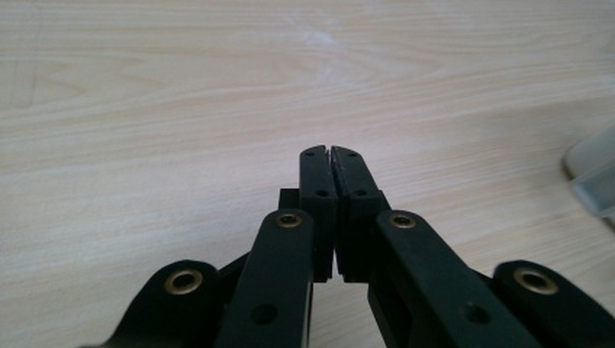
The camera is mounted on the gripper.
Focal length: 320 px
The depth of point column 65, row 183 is 143mm.
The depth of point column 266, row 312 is 53mm.
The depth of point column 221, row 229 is 145mm.
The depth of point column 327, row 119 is 192mm.
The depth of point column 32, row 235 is 129mm.
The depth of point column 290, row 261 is 63mm.
